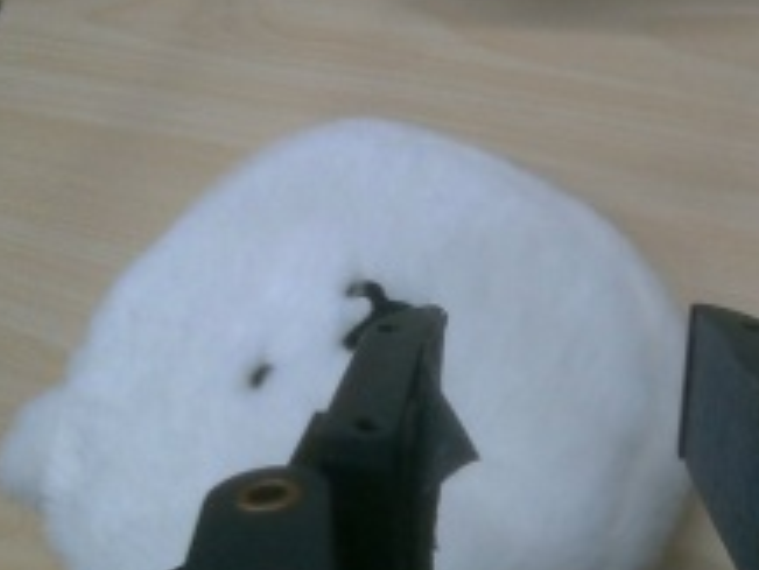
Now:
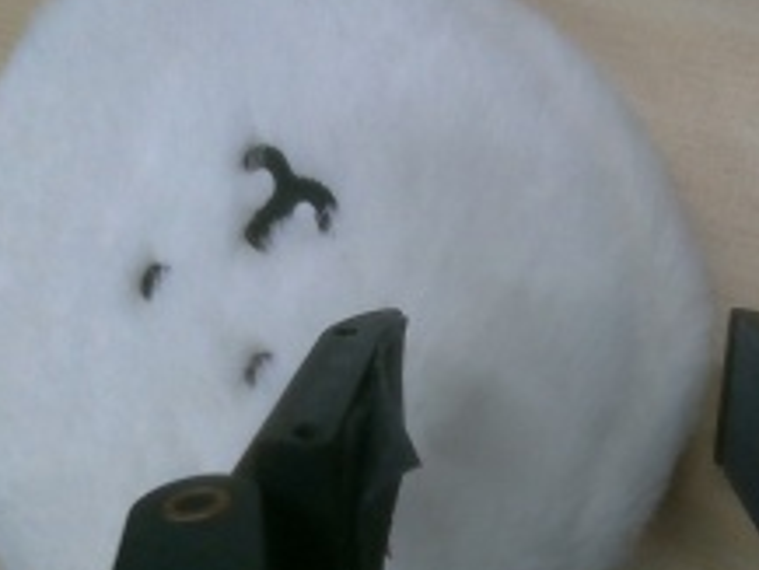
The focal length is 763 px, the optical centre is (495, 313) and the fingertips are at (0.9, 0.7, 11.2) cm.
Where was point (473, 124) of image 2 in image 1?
[533, 253]
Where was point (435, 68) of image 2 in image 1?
[507, 217]
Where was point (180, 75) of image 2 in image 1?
[308, 231]
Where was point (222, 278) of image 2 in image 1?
[324, 369]
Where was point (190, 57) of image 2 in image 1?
[318, 219]
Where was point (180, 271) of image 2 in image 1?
[287, 366]
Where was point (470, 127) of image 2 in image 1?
[530, 255]
